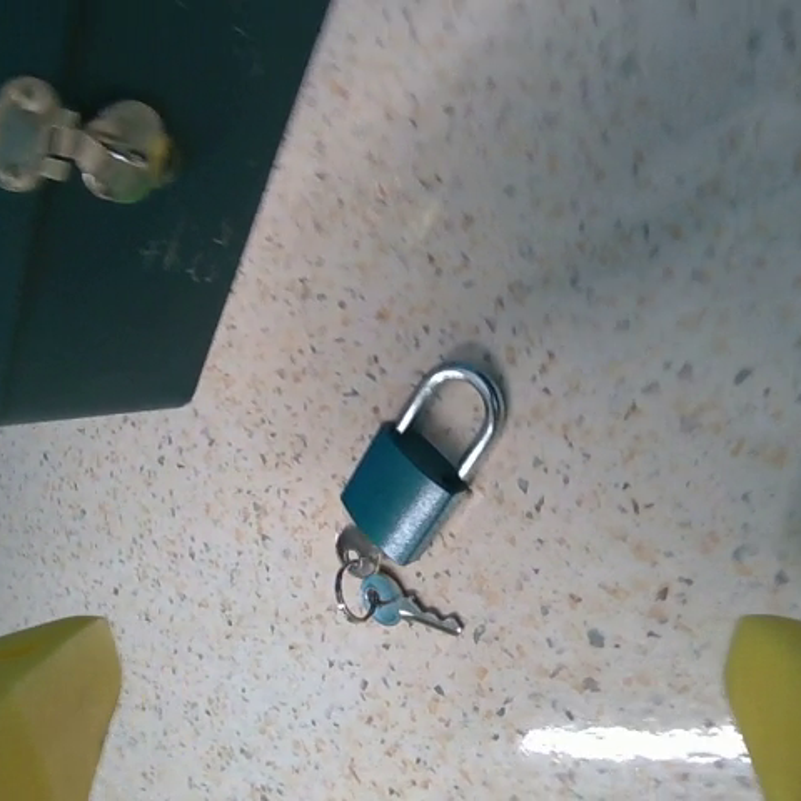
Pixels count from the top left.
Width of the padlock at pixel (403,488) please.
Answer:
2.5 centimeters
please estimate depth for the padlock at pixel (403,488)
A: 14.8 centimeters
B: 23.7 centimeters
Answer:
A: 14.8 centimeters
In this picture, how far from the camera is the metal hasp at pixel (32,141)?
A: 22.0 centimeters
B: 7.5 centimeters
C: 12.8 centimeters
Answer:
C: 12.8 centimeters
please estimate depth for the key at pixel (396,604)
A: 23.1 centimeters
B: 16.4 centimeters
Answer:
B: 16.4 centimeters
